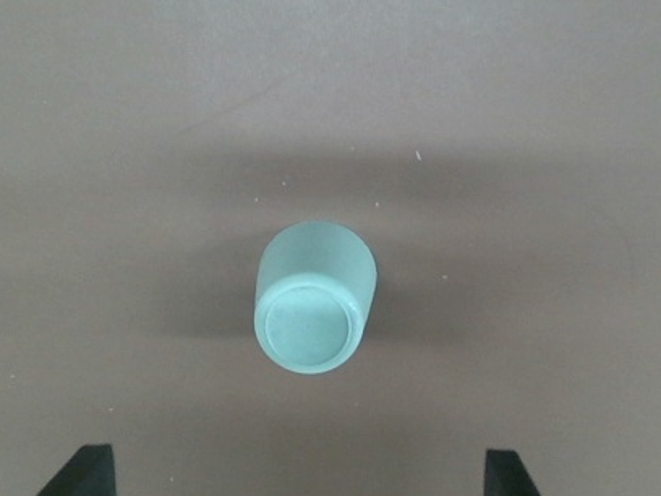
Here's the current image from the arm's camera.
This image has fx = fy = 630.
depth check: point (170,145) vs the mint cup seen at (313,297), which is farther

Point (170,145).

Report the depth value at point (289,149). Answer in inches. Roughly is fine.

15 in.

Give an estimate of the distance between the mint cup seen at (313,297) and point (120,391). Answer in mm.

189 mm.

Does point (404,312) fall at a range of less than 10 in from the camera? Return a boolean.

False

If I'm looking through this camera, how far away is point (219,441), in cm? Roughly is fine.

44 cm.

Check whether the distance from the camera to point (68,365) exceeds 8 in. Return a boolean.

True

